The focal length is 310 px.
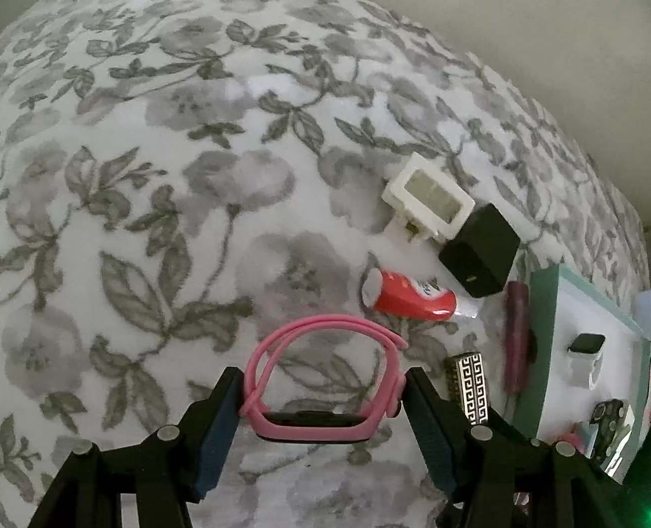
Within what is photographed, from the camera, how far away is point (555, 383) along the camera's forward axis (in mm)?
194

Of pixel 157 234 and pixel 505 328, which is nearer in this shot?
pixel 157 234

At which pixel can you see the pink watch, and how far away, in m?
(317, 391), 0.153 m

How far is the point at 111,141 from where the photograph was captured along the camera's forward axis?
0.527 feet

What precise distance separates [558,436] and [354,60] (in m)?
0.380

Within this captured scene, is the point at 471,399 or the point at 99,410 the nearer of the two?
the point at 99,410

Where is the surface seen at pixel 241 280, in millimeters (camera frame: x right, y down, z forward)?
(-45, 8, 160)

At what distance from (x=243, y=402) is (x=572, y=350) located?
265 mm

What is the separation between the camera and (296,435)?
0.098m

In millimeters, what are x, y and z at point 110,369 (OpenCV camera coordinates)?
(-115, 53, 128)

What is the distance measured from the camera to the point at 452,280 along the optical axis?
193mm

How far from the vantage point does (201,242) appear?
160 mm

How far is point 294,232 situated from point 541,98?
453mm

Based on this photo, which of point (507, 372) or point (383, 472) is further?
point (507, 372)

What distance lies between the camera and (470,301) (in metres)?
0.191

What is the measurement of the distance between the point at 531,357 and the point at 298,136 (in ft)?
0.750

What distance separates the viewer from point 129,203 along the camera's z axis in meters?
0.155

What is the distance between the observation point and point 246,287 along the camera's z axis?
0.524 feet
